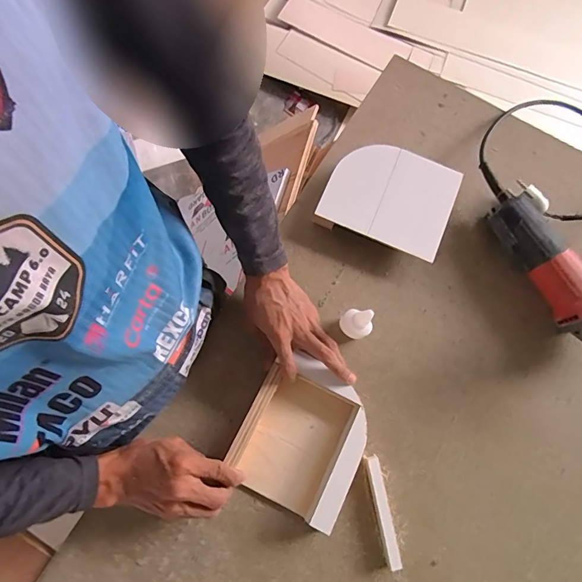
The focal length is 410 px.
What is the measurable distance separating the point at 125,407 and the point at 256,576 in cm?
25.7

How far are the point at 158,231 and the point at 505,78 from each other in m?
1.59

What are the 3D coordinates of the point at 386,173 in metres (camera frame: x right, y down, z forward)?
(0.138, -0.171, 0.593)

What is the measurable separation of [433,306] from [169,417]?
0.39 m

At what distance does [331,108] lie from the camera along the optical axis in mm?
1552

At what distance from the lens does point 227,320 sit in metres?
0.57

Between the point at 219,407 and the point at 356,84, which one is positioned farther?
the point at 356,84

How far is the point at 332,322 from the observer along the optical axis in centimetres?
57.2

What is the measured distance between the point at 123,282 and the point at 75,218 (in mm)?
97

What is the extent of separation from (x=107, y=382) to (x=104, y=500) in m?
0.14

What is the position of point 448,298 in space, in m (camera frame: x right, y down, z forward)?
(0.224, 0.011, 0.580)

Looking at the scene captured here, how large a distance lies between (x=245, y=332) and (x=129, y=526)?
274 mm

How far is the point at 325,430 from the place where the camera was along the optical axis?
526mm

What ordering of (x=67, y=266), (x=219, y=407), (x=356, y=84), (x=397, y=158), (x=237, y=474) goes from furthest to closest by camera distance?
(x=356, y=84), (x=397, y=158), (x=219, y=407), (x=237, y=474), (x=67, y=266)

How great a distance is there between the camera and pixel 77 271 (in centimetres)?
29.8

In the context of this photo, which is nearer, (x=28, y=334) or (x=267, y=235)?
(x=28, y=334)

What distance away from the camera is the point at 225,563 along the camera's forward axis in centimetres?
49.0

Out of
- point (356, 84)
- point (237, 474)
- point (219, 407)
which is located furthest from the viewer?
point (356, 84)

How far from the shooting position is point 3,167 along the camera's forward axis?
22.4cm

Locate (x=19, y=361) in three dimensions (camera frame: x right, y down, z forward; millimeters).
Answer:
(-208, 54, 313)

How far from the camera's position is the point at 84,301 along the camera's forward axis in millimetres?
313

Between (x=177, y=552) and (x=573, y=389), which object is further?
(x=573, y=389)

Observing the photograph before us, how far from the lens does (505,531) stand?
0.51 meters
